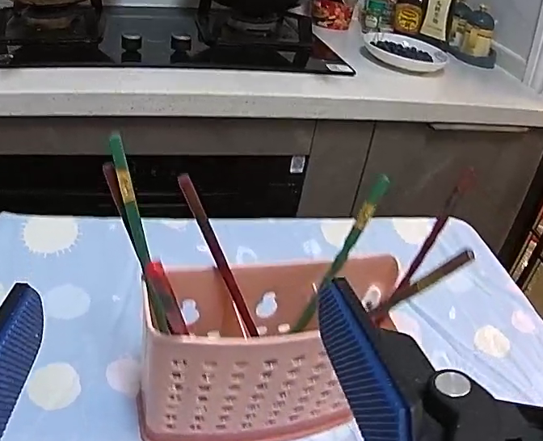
Is pixel (30, 419) nearer than 70 centimeters to the camera or not?
(A) No
(B) Yes
(B)
Quick sanity check: pixel (448, 112) more than 200 centimeters out from the camera?
(A) Yes
(B) No
(B)
Assess if pixel (313, 395) is at a larger distance from the camera than pixel (444, 111).
(A) Yes
(B) No
(B)
If you stretched a string from pixel (444, 111) straight to pixel (208, 14), how long would it be?
(A) 536 centimeters
(B) 52 centimeters
(C) 113 centimeters
(D) 246 centimeters
(B)
